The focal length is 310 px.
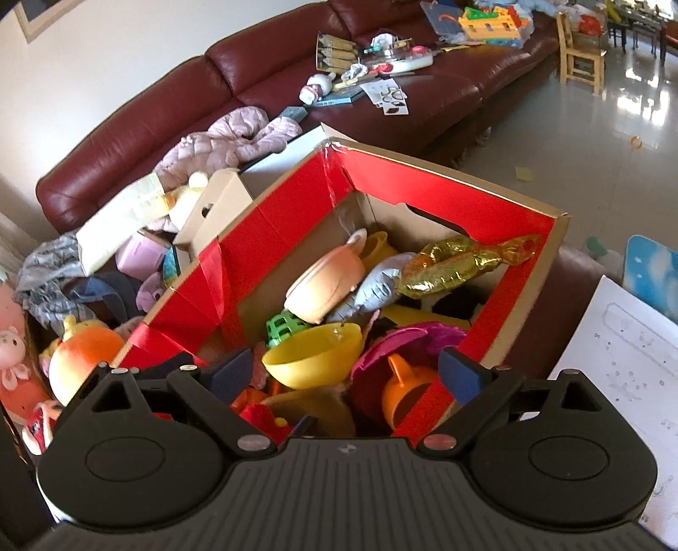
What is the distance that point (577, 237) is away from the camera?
0.972m

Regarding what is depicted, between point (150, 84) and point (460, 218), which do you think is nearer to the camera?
point (460, 218)

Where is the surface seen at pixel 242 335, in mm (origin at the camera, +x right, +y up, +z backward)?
(-128, -75, -359)

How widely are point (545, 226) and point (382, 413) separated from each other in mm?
213

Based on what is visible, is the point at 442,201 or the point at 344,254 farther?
the point at 344,254

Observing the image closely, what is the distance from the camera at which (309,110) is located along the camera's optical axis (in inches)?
45.09

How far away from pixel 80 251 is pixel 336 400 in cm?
82.1

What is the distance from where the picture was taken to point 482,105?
1164 millimetres

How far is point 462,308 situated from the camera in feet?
1.148

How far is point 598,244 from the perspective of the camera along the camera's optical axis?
804mm

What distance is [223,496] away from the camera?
3.8 cm

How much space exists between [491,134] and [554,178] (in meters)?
0.441

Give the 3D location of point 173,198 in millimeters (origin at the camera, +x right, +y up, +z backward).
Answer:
(-430, 182, -669)

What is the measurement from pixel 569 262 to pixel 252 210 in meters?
0.473

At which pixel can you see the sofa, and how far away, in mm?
(178, 110), 988 mm

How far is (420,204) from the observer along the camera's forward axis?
0.994 feet

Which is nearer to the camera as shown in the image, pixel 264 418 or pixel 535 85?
pixel 264 418

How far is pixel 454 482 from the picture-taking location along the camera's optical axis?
1.75 inches
